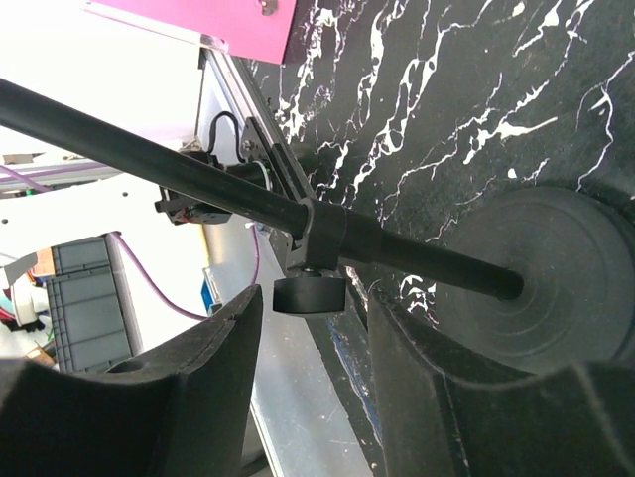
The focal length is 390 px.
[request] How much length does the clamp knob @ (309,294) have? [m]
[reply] 0.026 meters
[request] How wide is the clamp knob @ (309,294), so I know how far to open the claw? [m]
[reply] 0.013 meters
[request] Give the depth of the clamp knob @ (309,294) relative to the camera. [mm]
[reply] 133 millimeters
